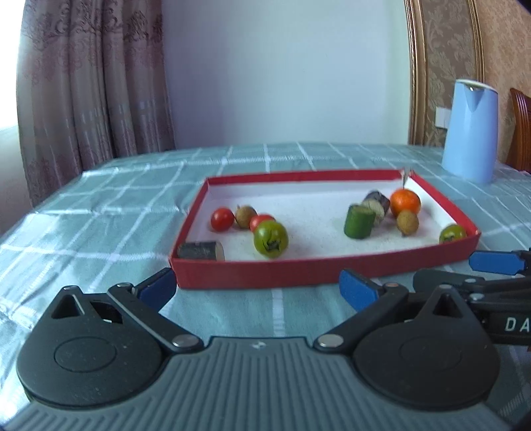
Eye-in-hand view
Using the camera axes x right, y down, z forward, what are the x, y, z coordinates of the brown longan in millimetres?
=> (-14, 7, 274)
